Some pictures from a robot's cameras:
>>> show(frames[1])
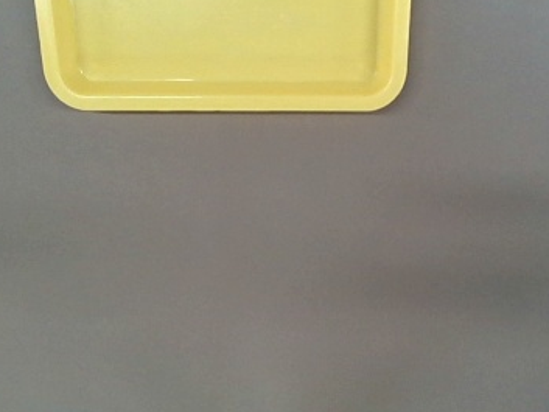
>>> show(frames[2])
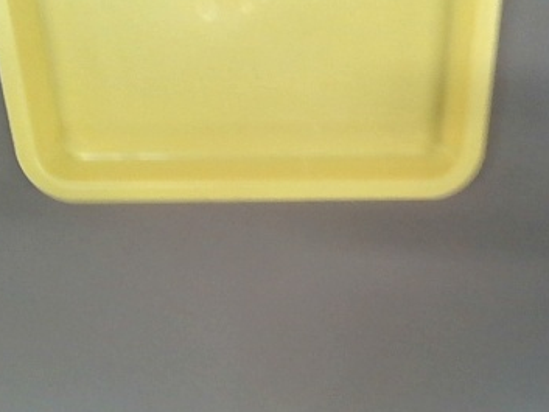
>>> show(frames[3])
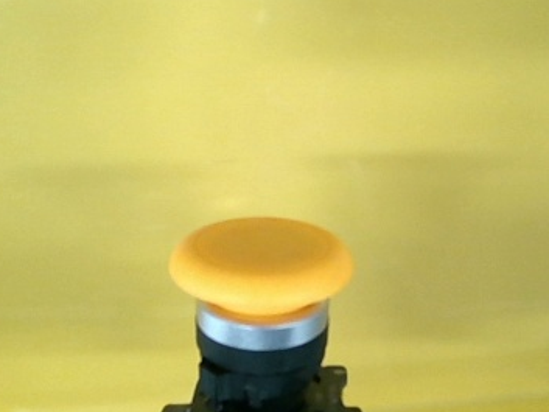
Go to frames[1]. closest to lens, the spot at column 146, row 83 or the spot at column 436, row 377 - The spot at column 146, row 83.
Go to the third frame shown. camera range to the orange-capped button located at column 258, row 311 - 4.8 inches.
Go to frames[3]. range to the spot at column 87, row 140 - 8.7 inches.
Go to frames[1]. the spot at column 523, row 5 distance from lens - 21.9 inches.
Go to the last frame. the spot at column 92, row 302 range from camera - 9.8 inches.
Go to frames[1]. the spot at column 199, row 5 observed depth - 22.3 inches.
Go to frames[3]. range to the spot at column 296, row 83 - 8.2 inches.
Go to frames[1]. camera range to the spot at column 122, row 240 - 25.2 inches.
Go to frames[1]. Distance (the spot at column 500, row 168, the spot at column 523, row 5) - 6.2 inches.
